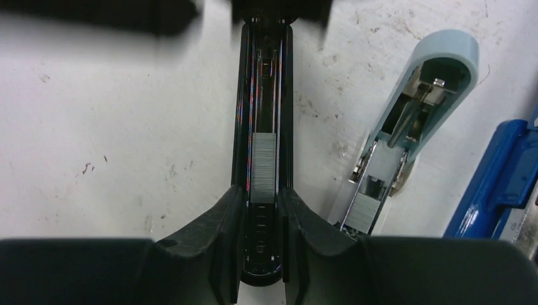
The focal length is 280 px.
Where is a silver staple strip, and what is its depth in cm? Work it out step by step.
Pixel: (264, 139)
Edge pixels: (262, 203), (265, 133)
Apparent span = √((265 − 262)² + (203 − 133)²) = 70 px
Physical span ≈ 3.5 cm
Distance = focal length × physical span ÷ apparent span = 280 × 3.5 ÷ 70 = 14.0 cm
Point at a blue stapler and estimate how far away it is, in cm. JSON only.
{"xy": [495, 215], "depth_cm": 13.0}
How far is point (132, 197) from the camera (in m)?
0.18
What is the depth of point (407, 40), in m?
0.16
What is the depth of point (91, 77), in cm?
20.1
